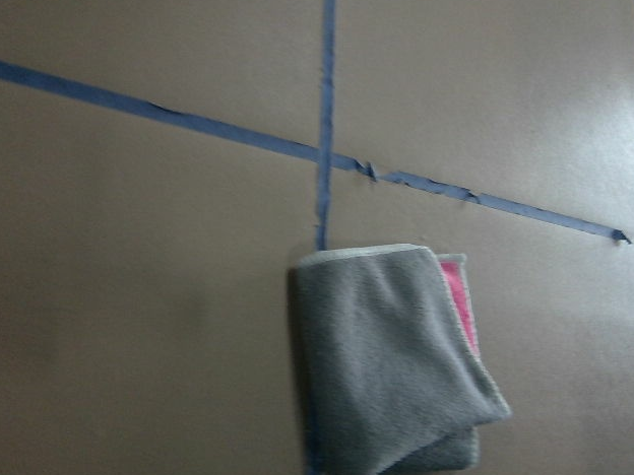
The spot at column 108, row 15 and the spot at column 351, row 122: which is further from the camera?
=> the spot at column 351, row 122
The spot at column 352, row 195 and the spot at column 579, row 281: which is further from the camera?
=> the spot at column 579, row 281
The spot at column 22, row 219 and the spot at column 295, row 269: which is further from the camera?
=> the spot at column 295, row 269
